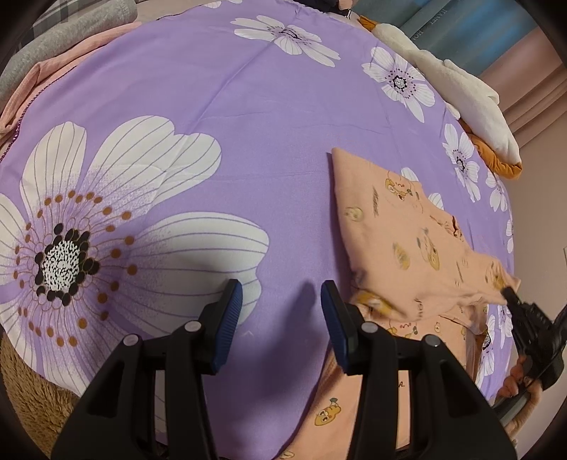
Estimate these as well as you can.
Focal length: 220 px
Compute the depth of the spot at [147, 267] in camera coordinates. 4.0 inches.
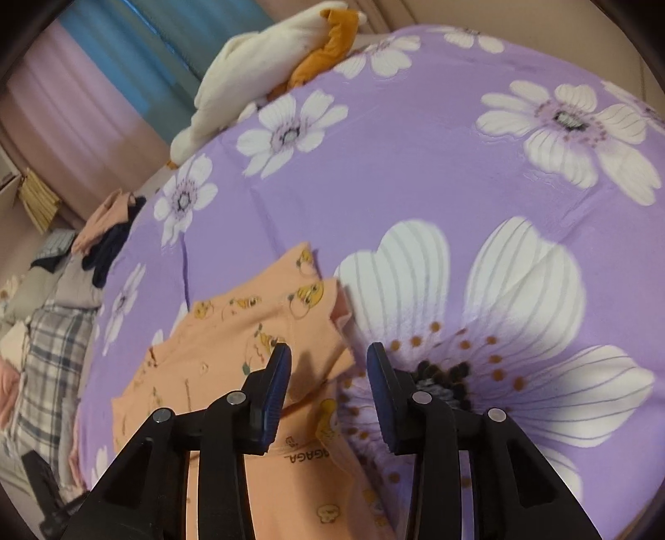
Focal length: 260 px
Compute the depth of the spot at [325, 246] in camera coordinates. 8.3 inches.
